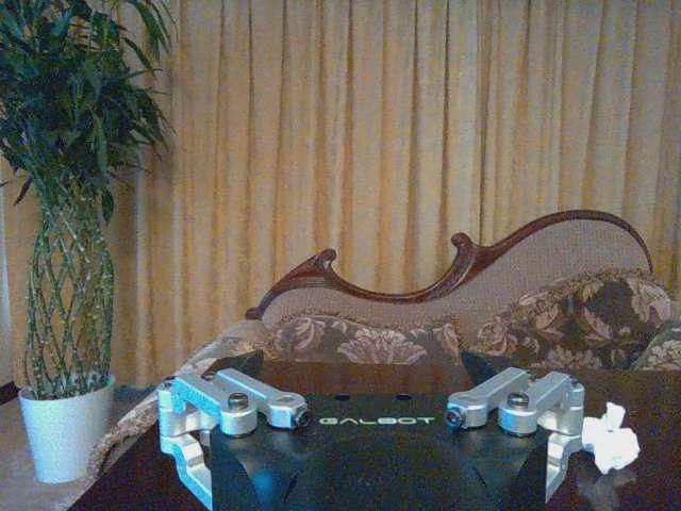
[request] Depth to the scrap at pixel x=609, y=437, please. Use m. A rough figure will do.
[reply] About 0.35 m
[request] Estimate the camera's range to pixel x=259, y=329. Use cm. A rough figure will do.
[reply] About 164 cm
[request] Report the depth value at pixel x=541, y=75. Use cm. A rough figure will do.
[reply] About 222 cm
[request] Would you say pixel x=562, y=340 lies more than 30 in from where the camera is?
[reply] Yes
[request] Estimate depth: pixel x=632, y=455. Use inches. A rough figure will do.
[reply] About 14 in
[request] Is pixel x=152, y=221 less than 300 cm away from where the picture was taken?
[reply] Yes
